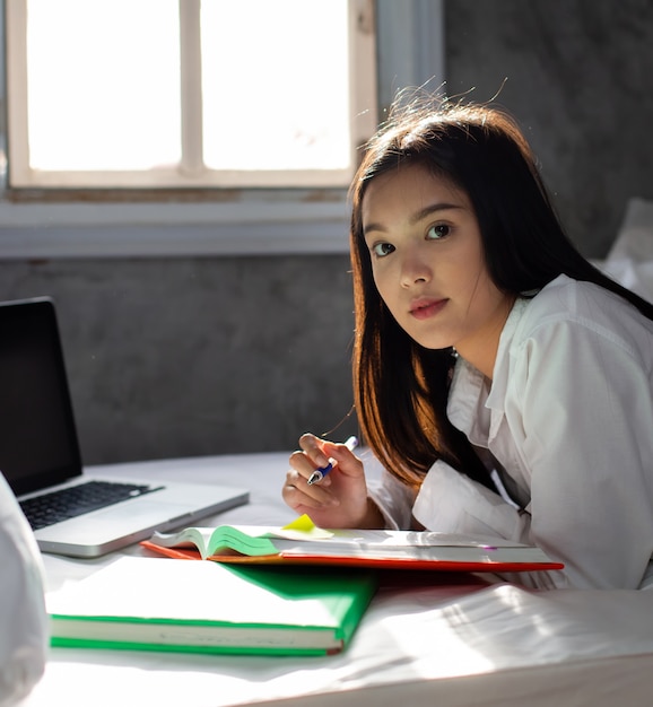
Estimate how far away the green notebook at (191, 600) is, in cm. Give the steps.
Edge pixels: (48, 598), (365, 613)
Physical size: about 25.9 cm
Apparent size = sqrt((365 - 48)^2 + (613 - 598)^2) = 317 px
Focal length: about 960 px
Depth = focal length * physical size / apparent size = 960 * 25.9 / 317 = 78.4 cm
